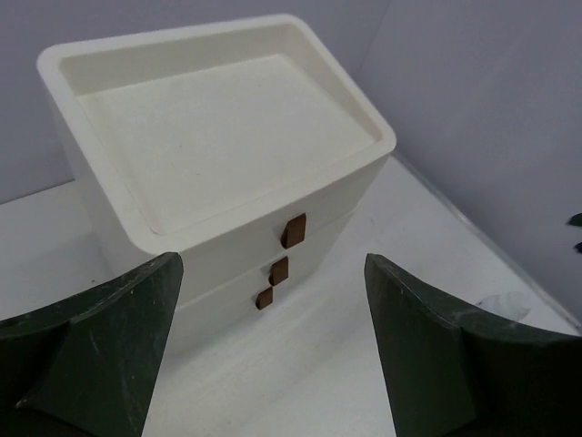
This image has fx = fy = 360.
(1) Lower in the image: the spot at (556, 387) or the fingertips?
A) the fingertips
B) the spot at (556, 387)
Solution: B
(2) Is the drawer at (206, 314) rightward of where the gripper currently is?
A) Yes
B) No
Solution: B
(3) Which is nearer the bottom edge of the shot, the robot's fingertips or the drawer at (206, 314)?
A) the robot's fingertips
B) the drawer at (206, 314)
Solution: B
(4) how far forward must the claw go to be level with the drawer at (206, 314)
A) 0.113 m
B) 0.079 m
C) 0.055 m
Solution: B
